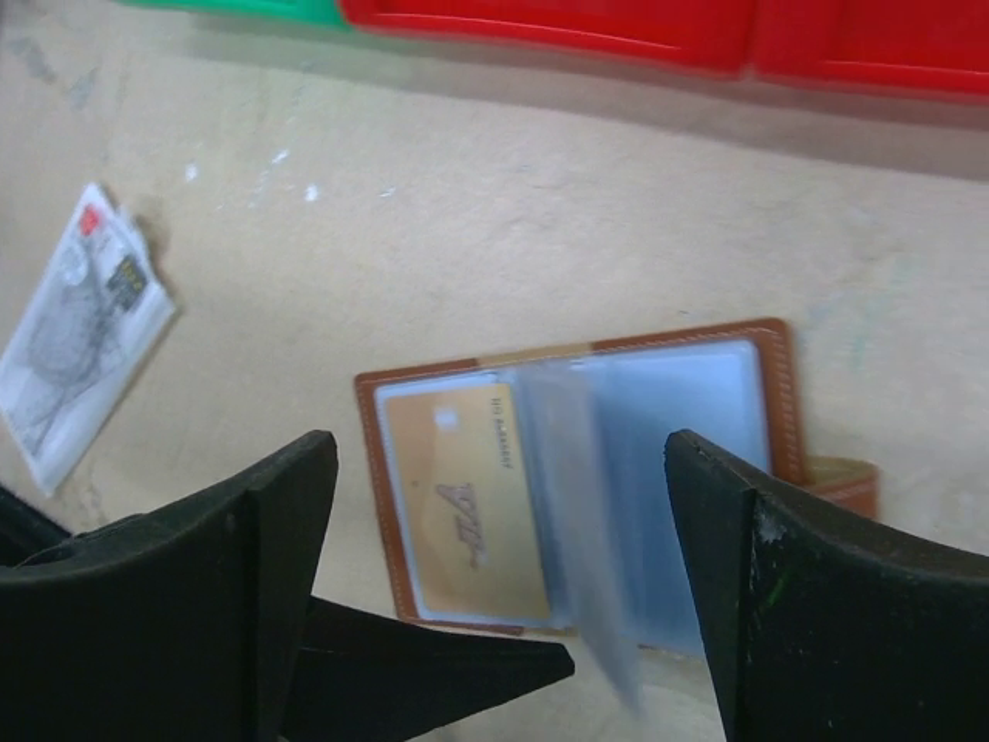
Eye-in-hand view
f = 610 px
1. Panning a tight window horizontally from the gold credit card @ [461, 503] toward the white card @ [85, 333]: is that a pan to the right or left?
Left
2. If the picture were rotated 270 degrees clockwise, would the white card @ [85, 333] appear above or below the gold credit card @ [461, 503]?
Below
